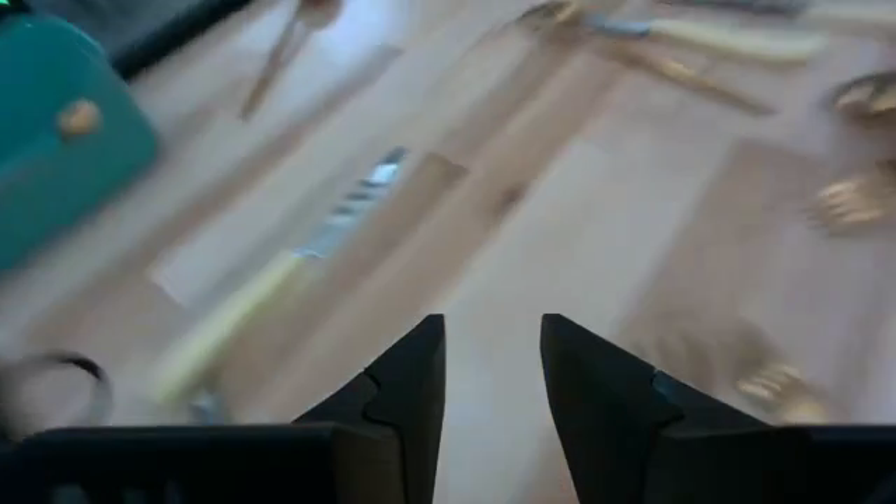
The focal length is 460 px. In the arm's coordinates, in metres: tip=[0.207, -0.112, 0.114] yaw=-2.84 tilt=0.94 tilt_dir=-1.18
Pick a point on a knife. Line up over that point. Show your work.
Knife: at (290, 270)
Going straight down, the gripper lands at: (510, 444)
Gap right in the picture ≈ -0.131 m
Gap up in the picture ≈ 0.107 m
Picture right, in the arm's axes = (cos(yaw), sin(yaw)) = (cos(-2.84), sin(-2.84)) = (-0.955, -0.297)
Picture up, in the arm's axes = (-sin(yaw), cos(yaw)) = (0.297, -0.955)
Move = gap right · picture right + gap up · picture up = -0.131 · (-0.955, -0.297) + 0.107 · (0.297, -0.955) = (0.157, -0.063) m
Goal = tip + move = (0.207, -0.112) + (0.157, -0.063) = (0.364, -0.175) m
Length of the move = √(0.157² + (-0.063)²) = 0.169 m
Lined up already (within 0.02 m)? 0.169 ≥ 0.02, so no
